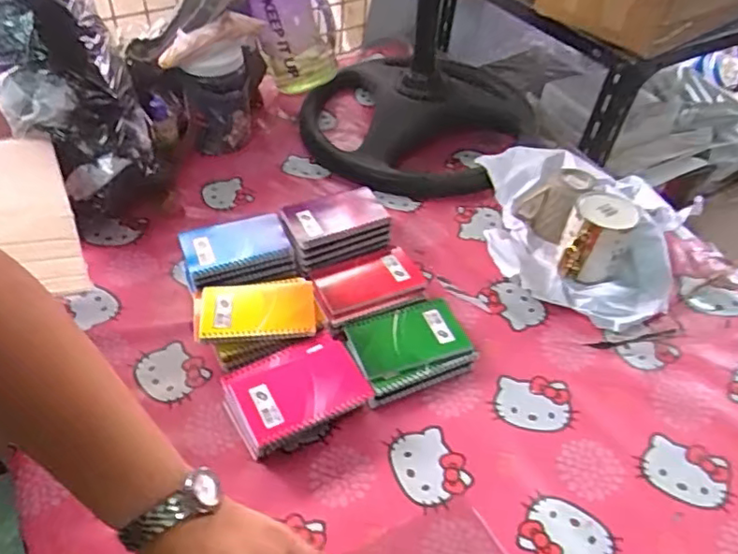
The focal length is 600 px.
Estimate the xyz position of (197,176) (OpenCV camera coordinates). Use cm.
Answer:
(-26.9, -15.8, 92.9)

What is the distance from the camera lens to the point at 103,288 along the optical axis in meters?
0.758

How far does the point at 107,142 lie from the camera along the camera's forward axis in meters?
0.810

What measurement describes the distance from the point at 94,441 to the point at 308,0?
90.8 cm

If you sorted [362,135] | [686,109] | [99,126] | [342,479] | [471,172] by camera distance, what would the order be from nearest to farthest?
[342,479] < [99,126] < [471,172] < [362,135] < [686,109]

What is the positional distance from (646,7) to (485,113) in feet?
0.870

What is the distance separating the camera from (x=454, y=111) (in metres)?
1.014

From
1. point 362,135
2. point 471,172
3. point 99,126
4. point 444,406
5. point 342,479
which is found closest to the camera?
point 342,479

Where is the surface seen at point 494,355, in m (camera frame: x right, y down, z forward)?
(0.147, 0.092, 0.717)

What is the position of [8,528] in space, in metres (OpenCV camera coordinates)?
(-0.765, 0.534, 1.232)

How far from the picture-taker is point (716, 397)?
0.693 metres

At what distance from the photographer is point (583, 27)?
956mm

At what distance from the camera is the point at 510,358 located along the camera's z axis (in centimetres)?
71.5

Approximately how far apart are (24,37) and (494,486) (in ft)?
2.451

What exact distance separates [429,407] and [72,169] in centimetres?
55.6

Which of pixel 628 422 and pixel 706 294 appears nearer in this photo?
pixel 628 422

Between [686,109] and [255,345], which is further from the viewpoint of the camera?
[686,109]

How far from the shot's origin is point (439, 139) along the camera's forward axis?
1.013 meters

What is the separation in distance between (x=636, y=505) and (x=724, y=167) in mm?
830

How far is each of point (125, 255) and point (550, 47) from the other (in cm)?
105.0

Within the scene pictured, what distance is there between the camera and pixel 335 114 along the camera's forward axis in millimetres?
1074

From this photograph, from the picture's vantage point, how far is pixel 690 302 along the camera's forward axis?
790mm
